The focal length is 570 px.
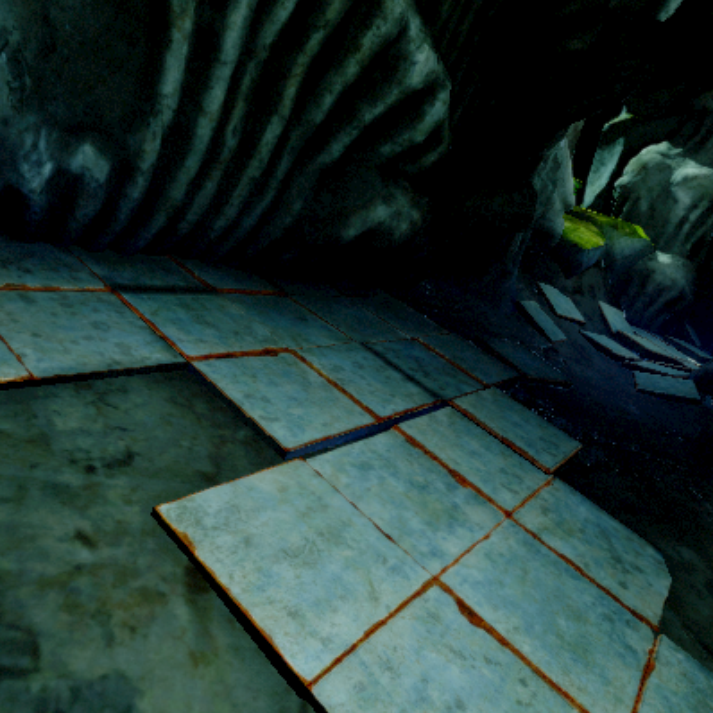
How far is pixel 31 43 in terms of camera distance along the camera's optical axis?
2.97 metres

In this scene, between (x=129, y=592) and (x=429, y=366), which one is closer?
(x=129, y=592)

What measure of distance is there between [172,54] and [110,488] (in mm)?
2440

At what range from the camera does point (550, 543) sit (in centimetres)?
287

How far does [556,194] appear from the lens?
9450mm

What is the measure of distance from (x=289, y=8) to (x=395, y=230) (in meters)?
1.55

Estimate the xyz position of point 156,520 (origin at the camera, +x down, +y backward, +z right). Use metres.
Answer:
(0.57, -2.02, -0.70)

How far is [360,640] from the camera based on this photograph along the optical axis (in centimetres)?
189

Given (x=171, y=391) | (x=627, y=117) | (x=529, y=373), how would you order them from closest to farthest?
(x=171, y=391), (x=529, y=373), (x=627, y=117)

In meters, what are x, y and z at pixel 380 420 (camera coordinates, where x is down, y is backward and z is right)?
(0.36, -3.32, 0.14)

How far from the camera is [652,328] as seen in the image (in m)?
11.8

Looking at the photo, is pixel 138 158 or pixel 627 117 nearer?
pixel 138 158

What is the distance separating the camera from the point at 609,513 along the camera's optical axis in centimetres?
354

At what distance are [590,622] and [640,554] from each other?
2.86 ft

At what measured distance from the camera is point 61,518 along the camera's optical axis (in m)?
1.87

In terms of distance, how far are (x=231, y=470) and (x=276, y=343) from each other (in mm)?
1340

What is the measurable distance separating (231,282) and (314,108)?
1.38 metres

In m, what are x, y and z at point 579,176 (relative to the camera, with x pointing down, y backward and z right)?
(-4.75, -14.99, 5.86)

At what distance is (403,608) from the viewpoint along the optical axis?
211 centimetres

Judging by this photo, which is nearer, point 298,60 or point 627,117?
point 298,60

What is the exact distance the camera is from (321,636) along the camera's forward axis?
1.84 m

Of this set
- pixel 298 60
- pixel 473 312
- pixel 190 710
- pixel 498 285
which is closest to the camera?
pixel 190 710

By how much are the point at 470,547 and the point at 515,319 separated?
5964 mm
